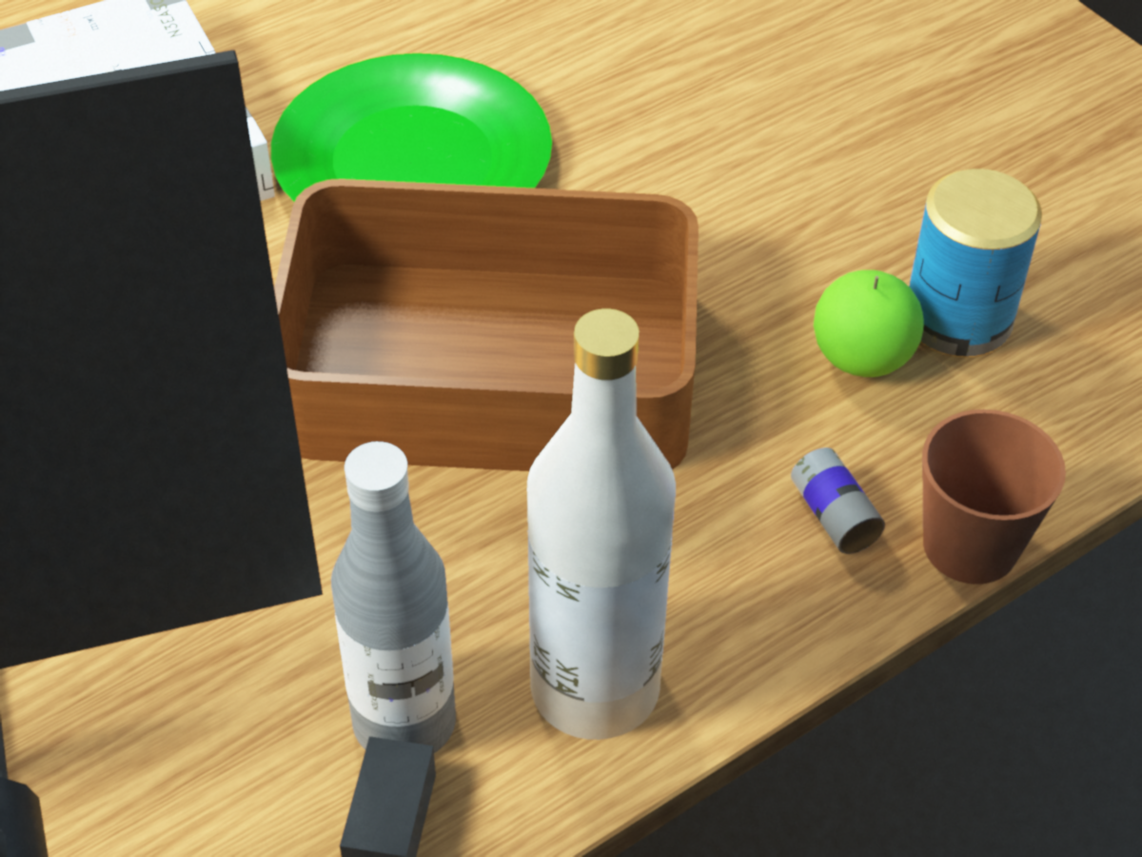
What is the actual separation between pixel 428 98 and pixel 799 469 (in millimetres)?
452

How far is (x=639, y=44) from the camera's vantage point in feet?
4.908

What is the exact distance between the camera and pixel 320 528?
118.6 centimetres

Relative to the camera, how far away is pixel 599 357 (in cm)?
87.6

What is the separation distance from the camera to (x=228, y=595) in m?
1.024

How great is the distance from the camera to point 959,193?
1.227m

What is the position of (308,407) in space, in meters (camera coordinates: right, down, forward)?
(-0.163, -0.013, 1.181)

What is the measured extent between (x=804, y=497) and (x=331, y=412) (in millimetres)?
300

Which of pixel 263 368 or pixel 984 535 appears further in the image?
pixel 984 535

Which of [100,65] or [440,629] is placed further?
[100,65]

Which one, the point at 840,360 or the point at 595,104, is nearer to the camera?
the point at 840,360

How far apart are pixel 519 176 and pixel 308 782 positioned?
1.643ft

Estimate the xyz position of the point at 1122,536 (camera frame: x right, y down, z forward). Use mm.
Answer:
(592, 116, 2039)

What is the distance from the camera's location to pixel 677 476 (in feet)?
3.986

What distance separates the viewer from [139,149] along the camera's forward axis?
0.783 m

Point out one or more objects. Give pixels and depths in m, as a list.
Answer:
- bin [477, 315]: 1.301 m
- plate [412, 126]: 1.425 m

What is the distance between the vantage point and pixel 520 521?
1.191 meters

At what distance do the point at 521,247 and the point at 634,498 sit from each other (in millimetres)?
406
